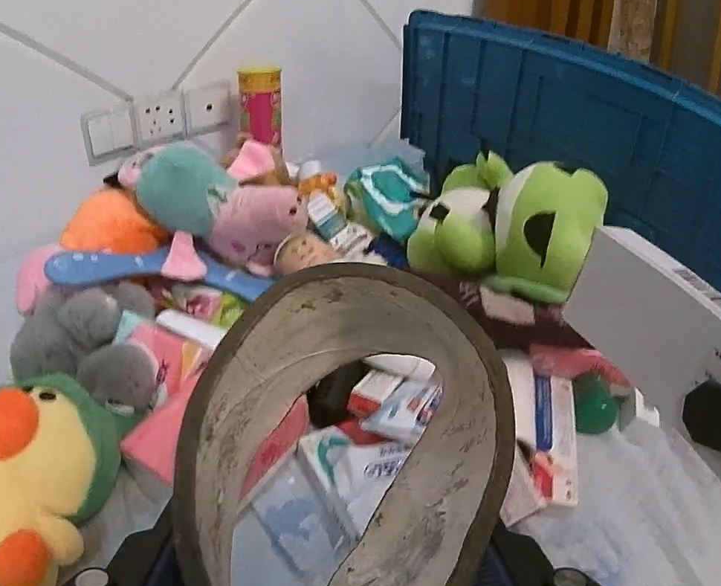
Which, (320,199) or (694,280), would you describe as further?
(320,199)

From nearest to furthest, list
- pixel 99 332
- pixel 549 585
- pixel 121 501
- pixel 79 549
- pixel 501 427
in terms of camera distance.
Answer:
pixel 549 585 < pixel 501 427 < pixel 79 549 < pixel 121 501 < pixel 99 332

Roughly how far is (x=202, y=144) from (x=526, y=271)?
583 mm

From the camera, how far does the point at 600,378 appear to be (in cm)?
37.0

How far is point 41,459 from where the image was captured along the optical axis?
0.211 m

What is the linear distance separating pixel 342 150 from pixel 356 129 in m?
0.057

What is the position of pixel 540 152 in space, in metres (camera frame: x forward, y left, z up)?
(0.459, -0.196, 0.160)

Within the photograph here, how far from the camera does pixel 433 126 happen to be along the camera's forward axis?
58.5cm

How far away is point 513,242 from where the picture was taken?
370 mm

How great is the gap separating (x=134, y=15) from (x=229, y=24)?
0.160 meters

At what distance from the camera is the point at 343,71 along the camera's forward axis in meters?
0.826

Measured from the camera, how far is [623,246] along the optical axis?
137 millimetres

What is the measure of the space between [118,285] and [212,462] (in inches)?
13.42

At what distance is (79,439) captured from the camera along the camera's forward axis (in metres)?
0.235

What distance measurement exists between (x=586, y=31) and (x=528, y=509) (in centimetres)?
123.9

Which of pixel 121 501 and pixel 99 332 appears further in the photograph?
pixel 99 332

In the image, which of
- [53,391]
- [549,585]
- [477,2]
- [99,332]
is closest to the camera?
[549,585]

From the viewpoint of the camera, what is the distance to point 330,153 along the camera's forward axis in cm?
89.6

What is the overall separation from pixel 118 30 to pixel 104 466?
62.1 cm

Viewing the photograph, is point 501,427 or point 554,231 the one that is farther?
point 554,231

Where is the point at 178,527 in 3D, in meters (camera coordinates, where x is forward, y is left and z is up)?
(0.076, 0.036, -0.045)

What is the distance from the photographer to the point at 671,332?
0.119 metres

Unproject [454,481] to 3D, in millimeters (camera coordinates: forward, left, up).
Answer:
(99, -23, -43)
